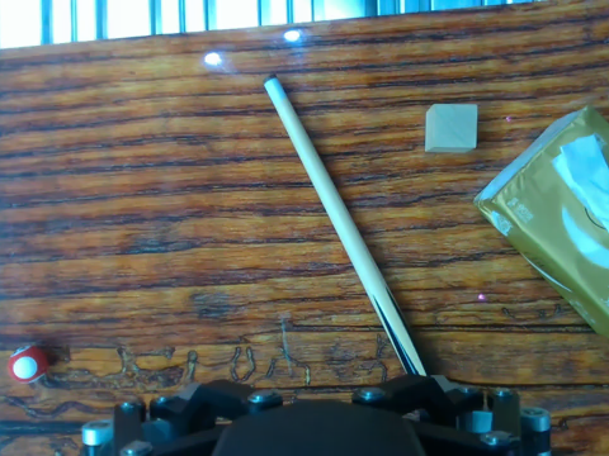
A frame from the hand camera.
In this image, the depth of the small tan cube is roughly 39.4 centimeters.
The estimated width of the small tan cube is 3.5 centimeters.
